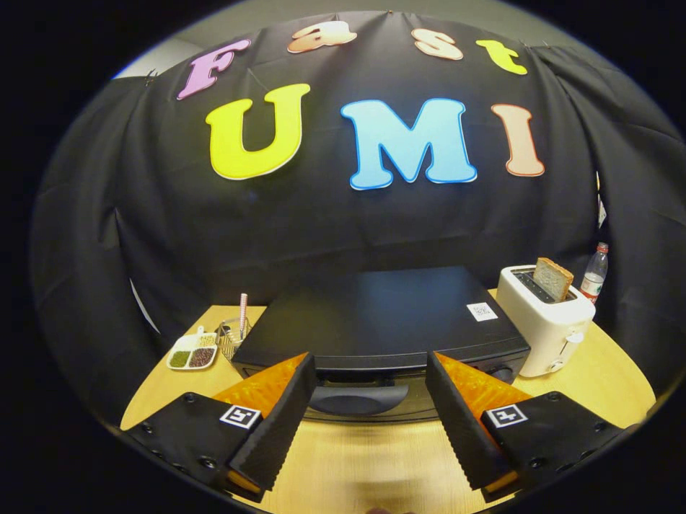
depth of pixel (436, 230)	59.4 centimetres
more remote of the toaster oven seen at (380, 322) and pixel (512, 314)	Pixel (512, 314)
sensor-to-pixel (412, 312) distance	25.9 centimetres
farther target (pixel (306, 175), pixel (206, 337))	Pixel (306, 175)
